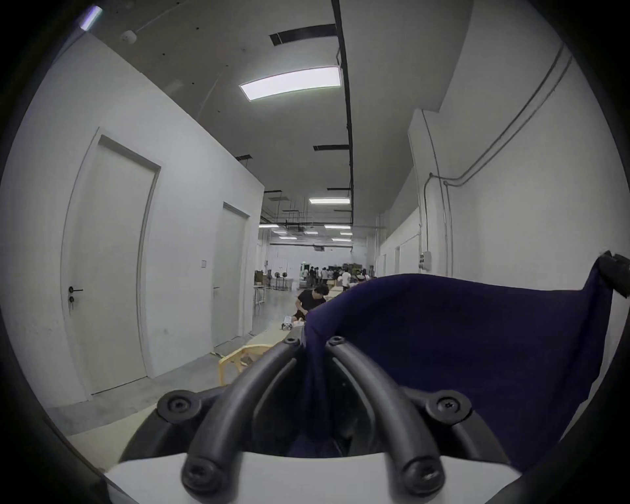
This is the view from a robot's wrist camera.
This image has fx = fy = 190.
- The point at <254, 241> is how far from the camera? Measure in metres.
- 3.580 metres.
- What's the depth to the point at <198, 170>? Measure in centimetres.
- It's about 191.6 centimetres away.
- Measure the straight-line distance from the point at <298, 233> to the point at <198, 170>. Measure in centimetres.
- I'd say 600.2 centimetres.
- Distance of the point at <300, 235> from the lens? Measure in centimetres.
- 790.5 centimetres or so.
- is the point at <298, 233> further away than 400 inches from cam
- No.
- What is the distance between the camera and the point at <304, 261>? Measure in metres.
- It's roughly 7.705 metres from the lens.
